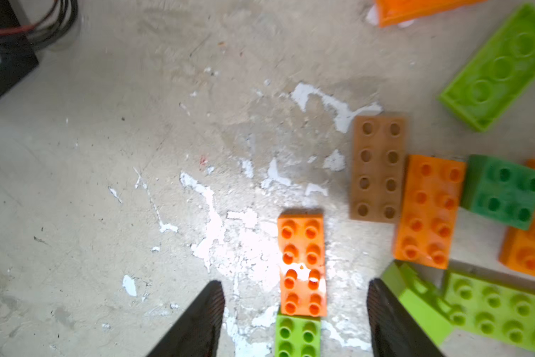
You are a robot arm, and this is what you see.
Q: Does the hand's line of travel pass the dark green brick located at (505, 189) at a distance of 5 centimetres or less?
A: No
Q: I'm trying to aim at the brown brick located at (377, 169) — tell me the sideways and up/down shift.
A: Right by 5.2 centimetres and up by 1.3 centimetres
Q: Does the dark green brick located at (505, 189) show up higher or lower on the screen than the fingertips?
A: Higher
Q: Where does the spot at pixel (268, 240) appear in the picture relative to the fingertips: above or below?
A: Above
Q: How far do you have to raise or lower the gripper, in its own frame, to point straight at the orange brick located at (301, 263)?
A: Down by 4.6 centimetres
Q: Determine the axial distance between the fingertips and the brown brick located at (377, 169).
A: 7.0 centimetres
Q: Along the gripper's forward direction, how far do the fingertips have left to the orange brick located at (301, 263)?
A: 5.3 centimetres
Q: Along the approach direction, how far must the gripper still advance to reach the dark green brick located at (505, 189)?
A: 5.0 centimetres
